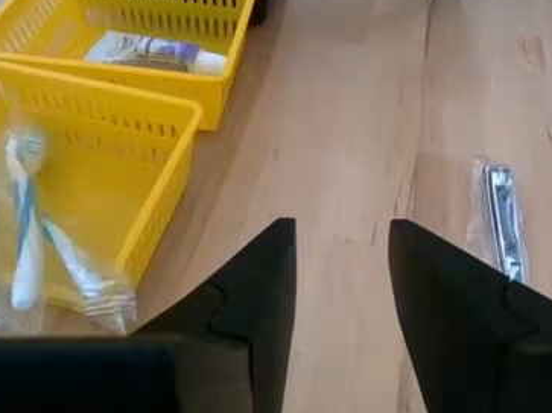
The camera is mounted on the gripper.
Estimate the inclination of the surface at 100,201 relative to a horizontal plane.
roughly 1 deg
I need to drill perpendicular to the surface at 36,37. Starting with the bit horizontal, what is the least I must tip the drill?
roughly 16 deg
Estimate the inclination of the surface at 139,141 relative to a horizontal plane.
roughly 80 deg
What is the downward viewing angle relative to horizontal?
roughly 56 deg
